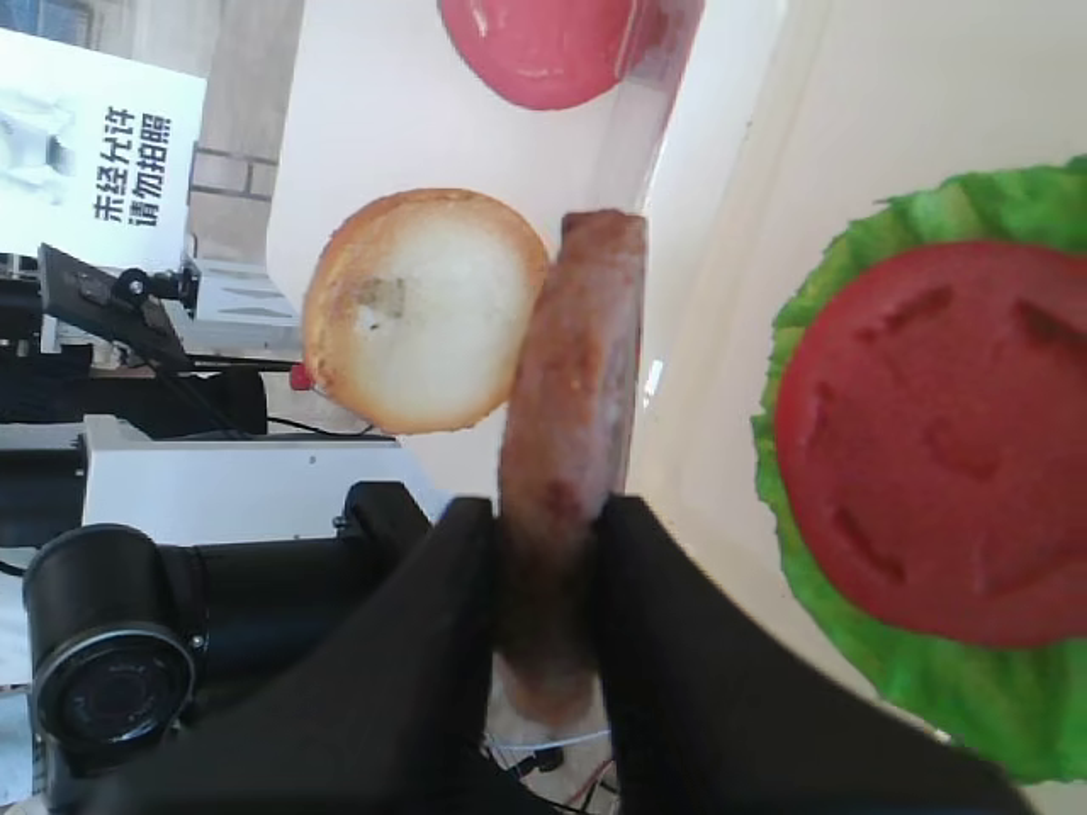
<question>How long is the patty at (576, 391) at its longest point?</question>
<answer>approximately 7.5cm</answer>
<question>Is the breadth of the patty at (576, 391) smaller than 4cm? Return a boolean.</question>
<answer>true</answer>
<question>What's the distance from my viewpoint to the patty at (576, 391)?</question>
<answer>approximately 11.0cm</answer>
